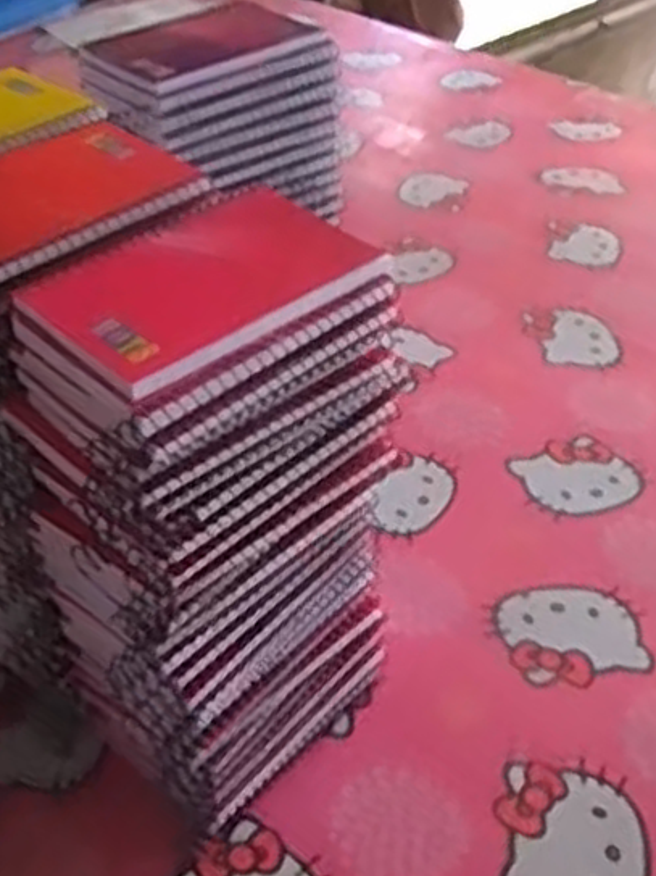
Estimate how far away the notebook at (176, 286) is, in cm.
44.7
